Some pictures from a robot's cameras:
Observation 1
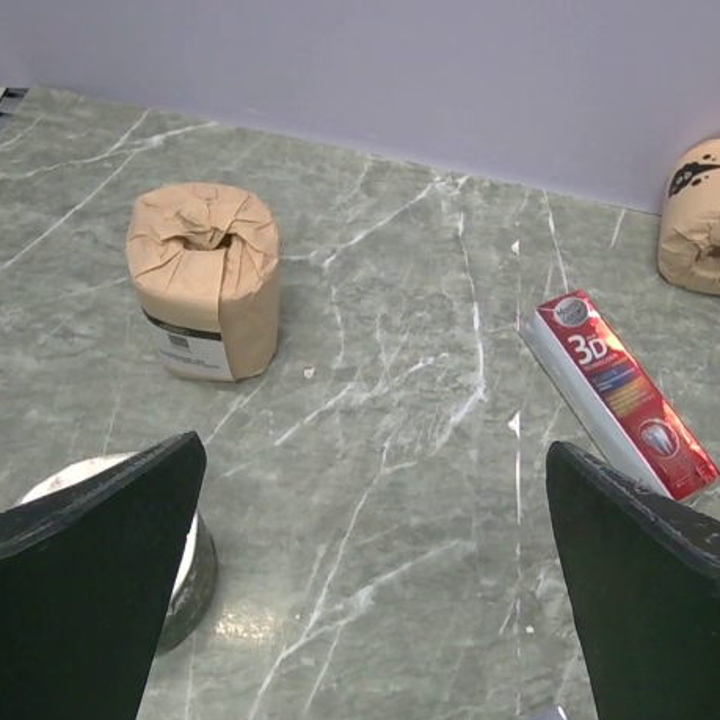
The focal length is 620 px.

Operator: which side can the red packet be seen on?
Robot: right
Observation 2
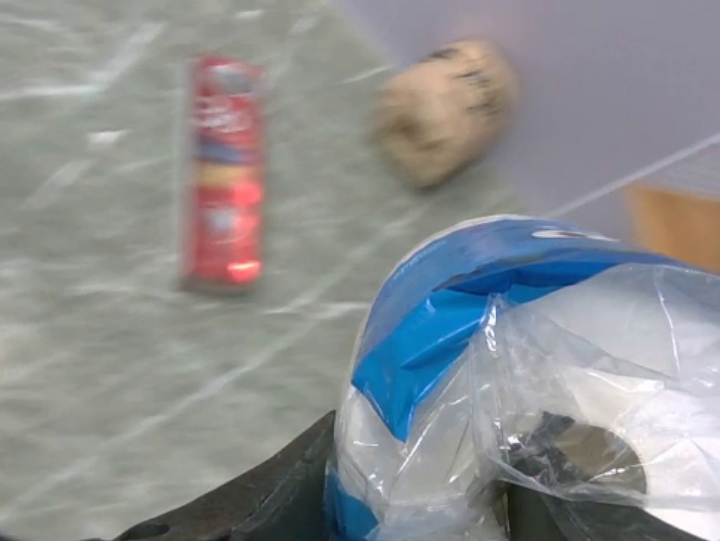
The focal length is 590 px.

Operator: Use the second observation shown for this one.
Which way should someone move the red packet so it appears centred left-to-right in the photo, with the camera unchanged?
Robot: right
